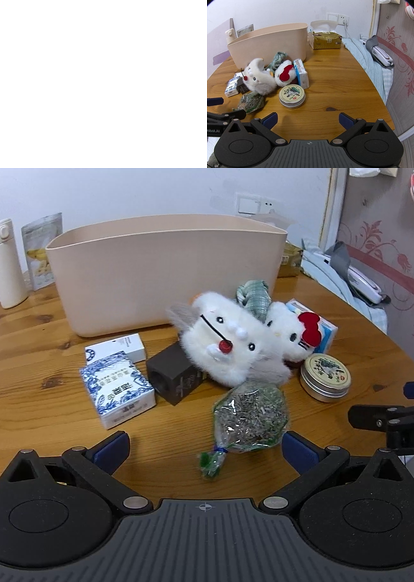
### As seen in the photo, which lies farther from the camera: the surface at [321, 124] or the surface at [303, 49]?
A) the surface at [303, 49] B) the surface at [321, 124]
A) the surface at [303, 49]

### Tell me the distance between the camera and the surface at [381, 96].
A) 34.1 inches B) 17.5 inches C) 66.8 inches D) 8.9 inches
B) 17.5 inches

### Along the viewing direction, how far away is the surface at [386, 61]?
A) 9.0 inches B) 15.2 inches
B) 15.2 inches

### Camera-to-round wooden table near [336, 80] range?
A) 9.9 inches B) 18.0 inches
A) 9.9 inches

